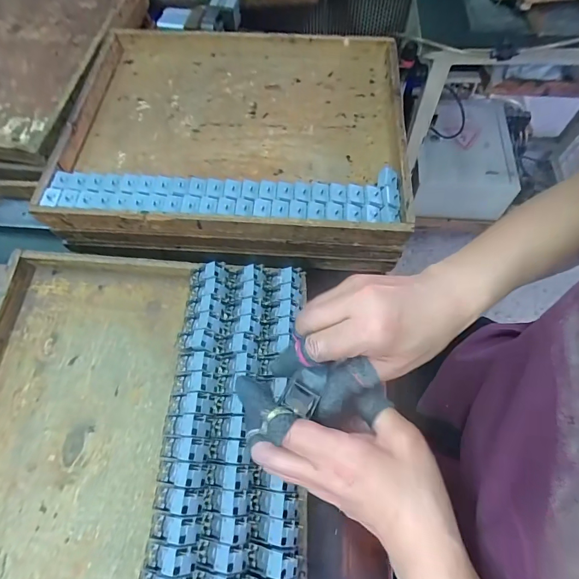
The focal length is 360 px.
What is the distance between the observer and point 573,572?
0.569 ft

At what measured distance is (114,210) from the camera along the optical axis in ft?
1.528

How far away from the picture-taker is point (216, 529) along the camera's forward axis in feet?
1.236

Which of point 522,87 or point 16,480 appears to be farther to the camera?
point 522,87

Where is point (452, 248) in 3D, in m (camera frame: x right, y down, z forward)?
(0.598, -0.149, 1.332)

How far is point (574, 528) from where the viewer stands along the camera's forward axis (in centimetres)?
17.9

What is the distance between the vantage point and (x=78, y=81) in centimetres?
60.2

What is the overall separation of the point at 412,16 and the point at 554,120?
66.8 centimetres

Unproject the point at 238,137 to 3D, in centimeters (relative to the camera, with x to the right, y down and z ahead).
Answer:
(-7.8, -23.5, 56.0)

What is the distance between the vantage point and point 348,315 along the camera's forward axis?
0.836 feet

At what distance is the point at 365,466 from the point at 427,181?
1.071 metres

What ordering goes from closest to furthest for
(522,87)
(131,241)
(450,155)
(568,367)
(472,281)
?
(568,367), (472,281), (131,241), (522,87), (450,155)

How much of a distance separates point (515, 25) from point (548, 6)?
2.48 inches

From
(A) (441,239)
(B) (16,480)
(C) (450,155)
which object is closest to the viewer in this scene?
(B) (16,480)

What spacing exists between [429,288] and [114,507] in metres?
0.402

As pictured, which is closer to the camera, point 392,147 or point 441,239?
point 392,147

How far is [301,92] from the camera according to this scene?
603 mm

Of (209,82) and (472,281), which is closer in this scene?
(472,281)

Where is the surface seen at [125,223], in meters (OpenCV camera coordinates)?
(-0.214, -0.086, 0.474)

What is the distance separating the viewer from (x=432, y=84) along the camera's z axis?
0.800m

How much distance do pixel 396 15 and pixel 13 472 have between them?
50.95 inches

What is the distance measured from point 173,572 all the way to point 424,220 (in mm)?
1157

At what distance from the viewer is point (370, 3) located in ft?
3.229
